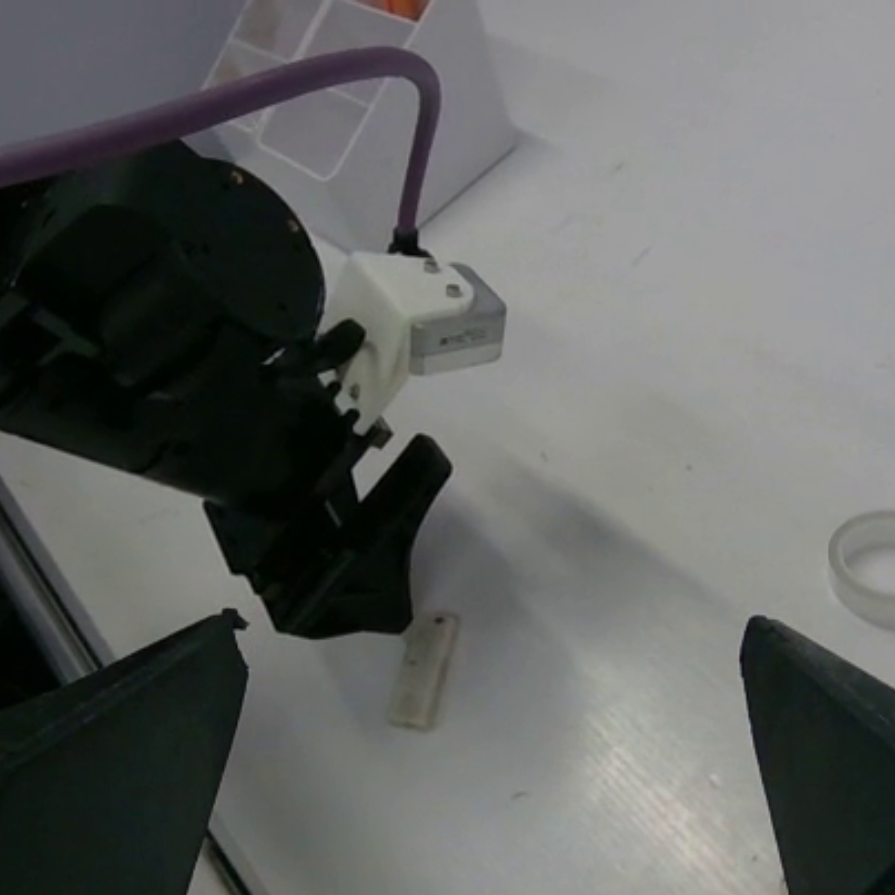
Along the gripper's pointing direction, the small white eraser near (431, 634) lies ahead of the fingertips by 6 inches.
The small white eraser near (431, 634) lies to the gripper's left.
